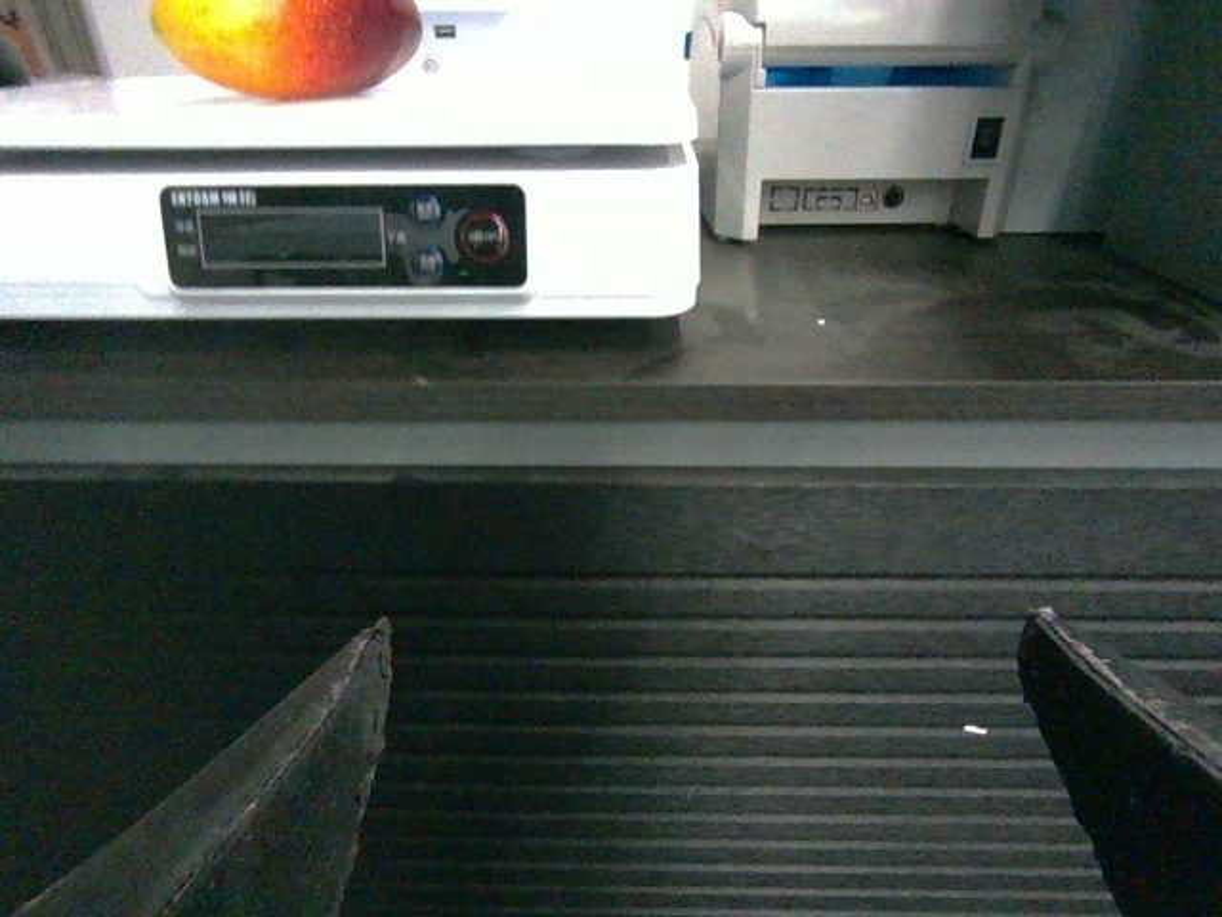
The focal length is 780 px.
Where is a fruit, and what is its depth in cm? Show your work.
Location: (277, 48)
Edges: (168, 49), (415, 49)
Apparent span = 415 - 168 = 247 px
True span: about 10.4 cm
Distance = focal length * true span / apparent span = 780 * 10.4 / 247 = 32.8 cm
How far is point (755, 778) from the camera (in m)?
0.386
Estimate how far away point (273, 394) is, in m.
0.291
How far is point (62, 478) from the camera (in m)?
0.303
